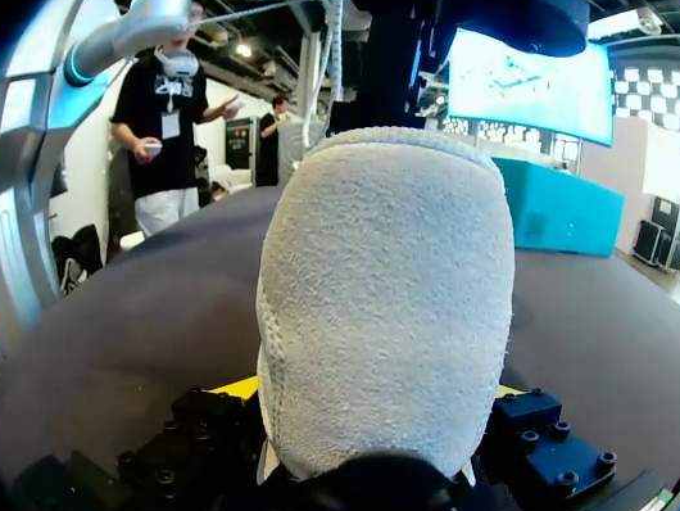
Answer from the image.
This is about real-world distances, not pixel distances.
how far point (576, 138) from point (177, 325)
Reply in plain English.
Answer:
I'd say 169.3 centimetres.
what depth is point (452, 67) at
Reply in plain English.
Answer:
I'd say 130.4 centimetres.
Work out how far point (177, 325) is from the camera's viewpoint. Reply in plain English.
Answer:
Its depth is about 18.9 centimetres.
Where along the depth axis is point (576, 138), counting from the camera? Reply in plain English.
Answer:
Around 91.3 centimetres.
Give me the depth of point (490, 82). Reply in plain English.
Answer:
That's 117.6 centimetres.
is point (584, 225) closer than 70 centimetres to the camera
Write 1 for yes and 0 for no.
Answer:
1
